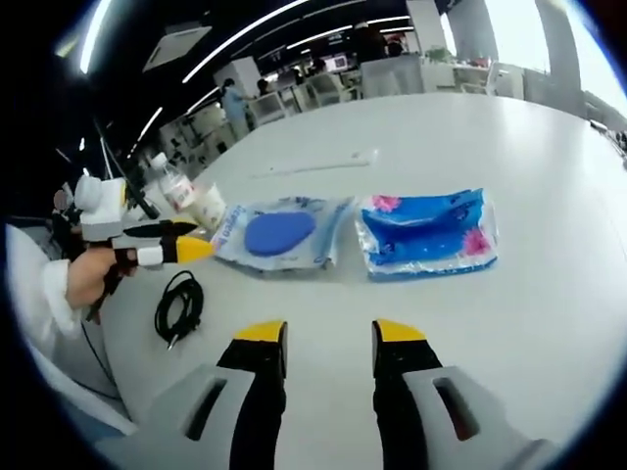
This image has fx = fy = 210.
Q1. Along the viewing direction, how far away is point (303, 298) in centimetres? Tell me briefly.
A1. The camera is separated from point (303, 298) by 19.4 centimetres.

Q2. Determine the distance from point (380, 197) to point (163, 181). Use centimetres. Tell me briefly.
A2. As the crow flies, point (380, 197) to point (163, 181) is 35.8 centimetres.

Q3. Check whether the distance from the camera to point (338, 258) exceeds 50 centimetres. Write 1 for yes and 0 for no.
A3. 0

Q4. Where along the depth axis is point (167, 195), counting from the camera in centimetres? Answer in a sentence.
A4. In this image, the depth of point (167, 195) is roughly 28.8 centimetres.

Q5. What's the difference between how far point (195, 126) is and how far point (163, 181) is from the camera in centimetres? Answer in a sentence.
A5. The difference in camera distance, point (195, 126) minus point (163, 181), is 361.9 centimetres.

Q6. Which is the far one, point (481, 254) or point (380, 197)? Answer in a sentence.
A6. Comparing how far point (481, 254) and point (380, 197) are from the camera, the farther is point (380, 197).

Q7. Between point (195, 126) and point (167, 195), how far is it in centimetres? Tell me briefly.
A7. The distance from point (167, 195) to point (195, 126) is 522.0 centimetres.

